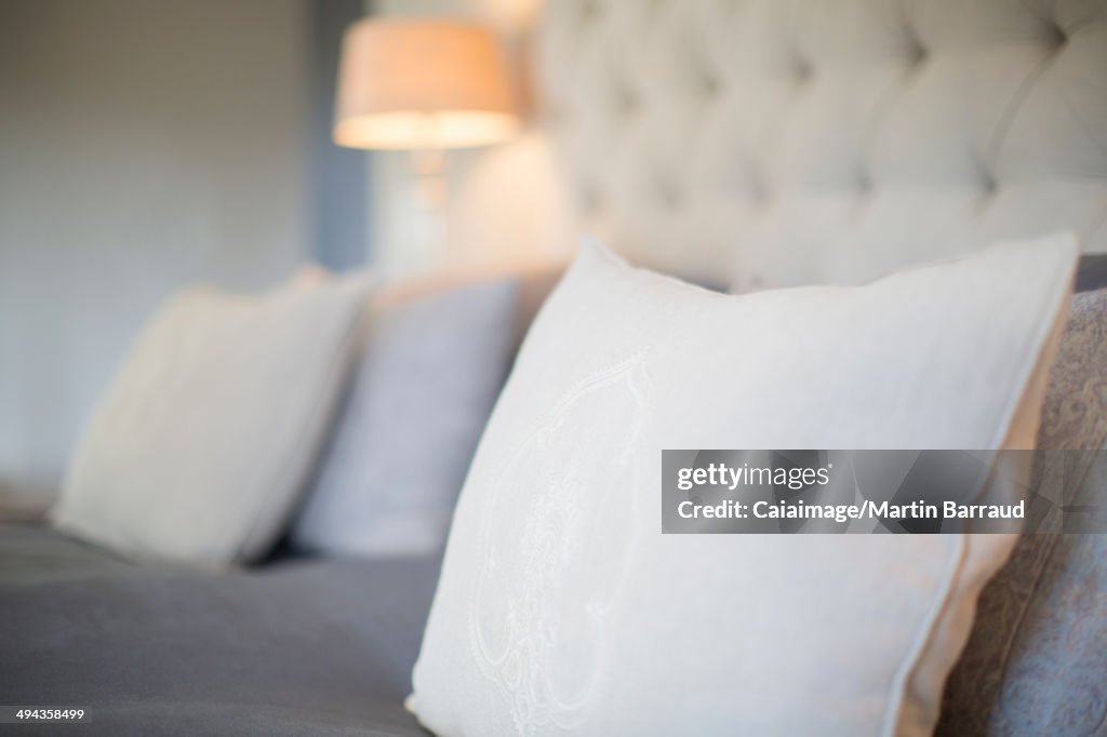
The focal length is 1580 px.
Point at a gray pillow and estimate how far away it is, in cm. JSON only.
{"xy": [411, 420], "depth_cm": 217.0}
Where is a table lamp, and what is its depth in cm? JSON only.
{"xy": [423, 92], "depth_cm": 291.0}
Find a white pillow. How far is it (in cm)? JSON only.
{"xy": [213, 424], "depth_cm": 220.4}
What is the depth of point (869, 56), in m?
2.046
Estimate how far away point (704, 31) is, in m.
2.343
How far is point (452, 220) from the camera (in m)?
3.427
